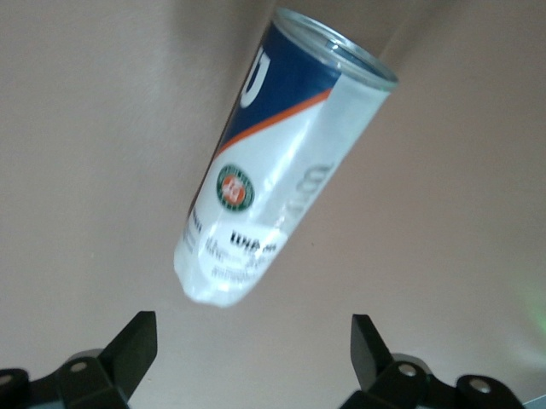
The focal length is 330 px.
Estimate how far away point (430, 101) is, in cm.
24.1
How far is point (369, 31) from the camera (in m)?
0.208
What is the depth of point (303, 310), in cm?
40.8
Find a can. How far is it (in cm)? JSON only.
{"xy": [313, 89], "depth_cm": 15.7}
